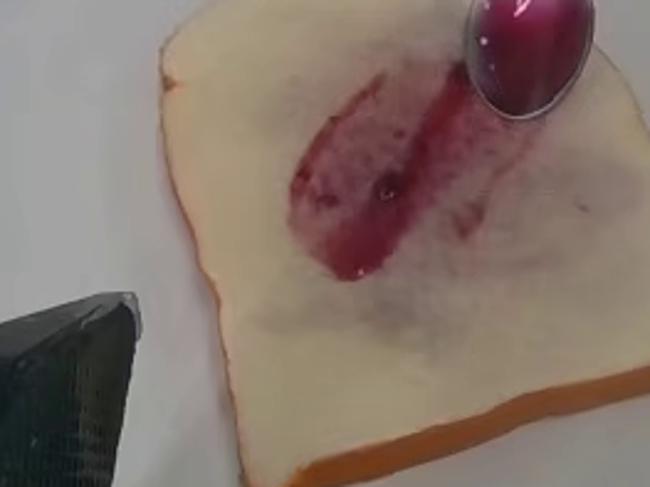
(1) From this vantage point, how far off is the spoon at (x=537, y=33)?
Solution: about 203 millimeters
(2) Pick the nearer of pixel (x=77, y=431) and pixel (x=268, y=196).
Solution: pixel (x=77, y=431)
(3) the depth at pixel (x=332, y=339)?
Solution: about 184 millimeters
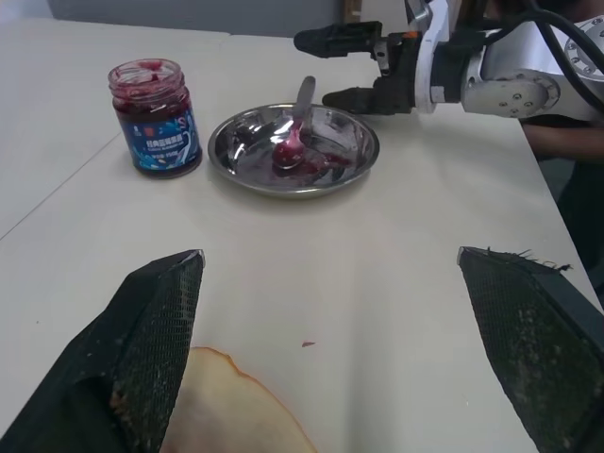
(4) From this vantage point, how far off is the spoon at (x=294, y=125)?
Solution: about 344 millimeters
(5) Pick the nearer of pixel (x=338, y=299) and pixel (x=47, y=220).
Solution: pixel (x=338, y=299)
(6) the depth at pixel (x=376, y=427)?
Solution: about 172 millimeters
